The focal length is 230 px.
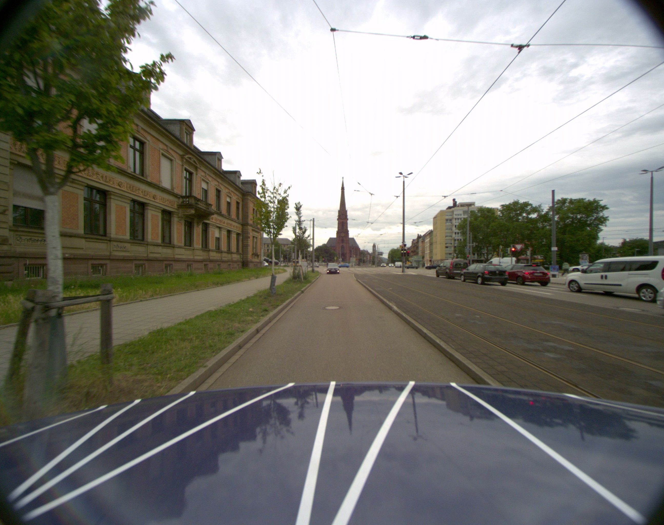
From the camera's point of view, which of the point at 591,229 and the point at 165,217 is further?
the point at 591,229

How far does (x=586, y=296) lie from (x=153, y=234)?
1014 inches

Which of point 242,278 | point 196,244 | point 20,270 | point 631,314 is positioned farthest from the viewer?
point 196,244

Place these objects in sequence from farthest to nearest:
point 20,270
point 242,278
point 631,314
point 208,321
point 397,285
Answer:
point 242,278, point 397,285, point 20,270, point 631,314, point 208,321

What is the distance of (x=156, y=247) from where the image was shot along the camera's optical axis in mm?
16708

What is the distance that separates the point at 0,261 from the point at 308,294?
1148 centimetres

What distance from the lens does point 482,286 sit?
597 inches

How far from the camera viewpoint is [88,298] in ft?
25.2

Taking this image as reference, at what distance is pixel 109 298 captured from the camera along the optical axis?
765 cm

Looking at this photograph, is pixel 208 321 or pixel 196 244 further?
pixel 196 244

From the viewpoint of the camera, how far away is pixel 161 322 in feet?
19.7

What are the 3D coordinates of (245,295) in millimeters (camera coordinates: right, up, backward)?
(-4135, -1558, -11115)

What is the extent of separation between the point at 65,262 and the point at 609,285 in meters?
25.2

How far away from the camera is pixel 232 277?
721 inches

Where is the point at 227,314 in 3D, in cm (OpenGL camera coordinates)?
(-323, -160, -723)

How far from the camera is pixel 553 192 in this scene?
23.9 meters

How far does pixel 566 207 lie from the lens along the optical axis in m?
58.1

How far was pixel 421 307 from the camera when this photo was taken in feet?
25.4

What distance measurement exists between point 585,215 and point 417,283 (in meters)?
68.0

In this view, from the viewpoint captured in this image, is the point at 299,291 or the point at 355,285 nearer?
the point at 299,291

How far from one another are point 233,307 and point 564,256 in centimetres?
8240

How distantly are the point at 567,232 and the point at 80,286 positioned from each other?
274ft

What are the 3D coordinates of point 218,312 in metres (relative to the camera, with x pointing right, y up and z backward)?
(-3.50, -1.55, -7.19)
